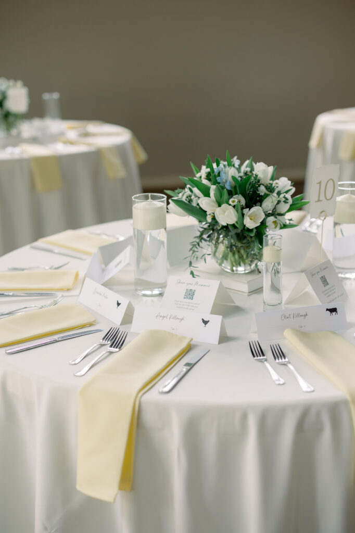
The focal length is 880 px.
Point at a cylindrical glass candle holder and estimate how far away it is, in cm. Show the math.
Location: (149, 243)
Edges: (148, 192), (150, 295)
Size in pixels = √((150 - 148)² + (295 - 192)²) = 103 px
True size ≈ 25.3 cm
Depth = focal length × true size / size in pixels = 880 × 25.3 / 103 = 216.2 cm
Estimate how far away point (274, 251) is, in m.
1.95
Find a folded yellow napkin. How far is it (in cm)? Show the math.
Location: (119, 411)
Edges: (84, 492), (153, 329)
Size in pixels = √((153 - 84)² + (492 - 329)²) = 177 px
True size ≈ 34.5 cm
Depth = focal length × true size / size in pixels = 880 × 34.5 / 177 = 171.5 cm
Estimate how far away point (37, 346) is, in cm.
190.6
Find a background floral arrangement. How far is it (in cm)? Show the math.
Location: (235, 209)
Edges: (169, 212), (302, 194)
Size in pixels = √((302 - 169)² + (212 - 194)²) = 134 px
True size ≈ 32.1 cm
Depth = focal length × true size / size in pixels = 880 × 32.1 / 134 = 210.8 cm
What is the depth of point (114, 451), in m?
1.69
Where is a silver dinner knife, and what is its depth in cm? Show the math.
Location: (50, 341)
Edges: (5, 352), (101, 329)
Size in pixels = √((101 - 5)² + (352 - 329)²) = 99 px
True size ≈ 21.3 cm
Depth = focal length × true size / size in pixels = 880 × 21.3 / 99 = 189.3 cm
